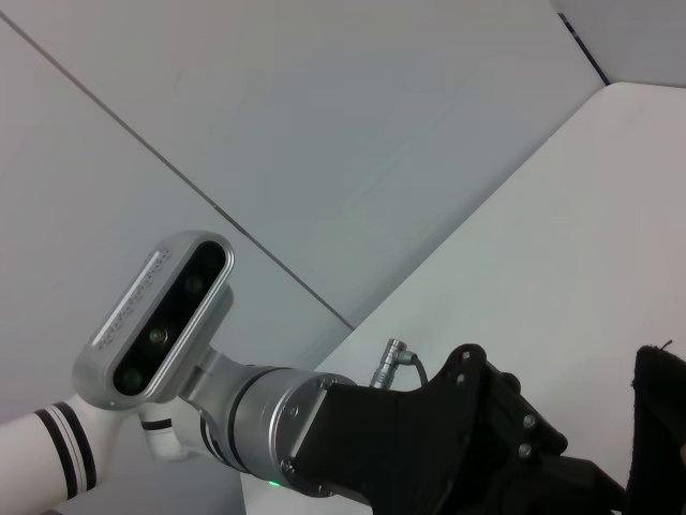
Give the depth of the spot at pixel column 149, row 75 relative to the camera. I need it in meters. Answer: I'd estimate 0.622 m.
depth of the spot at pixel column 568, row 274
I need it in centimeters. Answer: Close to 56.8 cm.
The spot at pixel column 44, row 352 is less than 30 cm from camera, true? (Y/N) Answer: N
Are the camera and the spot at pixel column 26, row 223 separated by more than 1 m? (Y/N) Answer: N
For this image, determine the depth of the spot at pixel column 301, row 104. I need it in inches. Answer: The camera is 26.5 in from the spot at pixel column 301, row 104.
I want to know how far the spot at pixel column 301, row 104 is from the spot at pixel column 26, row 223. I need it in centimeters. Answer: roughly 29.6 cm
